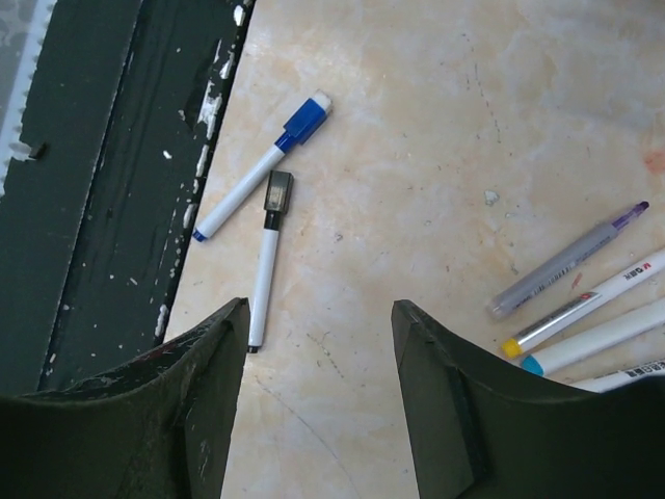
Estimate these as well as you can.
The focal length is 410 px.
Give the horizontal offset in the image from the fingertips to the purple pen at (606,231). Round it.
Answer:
15 centimetres right.
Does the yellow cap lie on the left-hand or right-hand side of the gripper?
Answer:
Right.
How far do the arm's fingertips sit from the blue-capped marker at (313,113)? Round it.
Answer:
Around 13 centimetres.
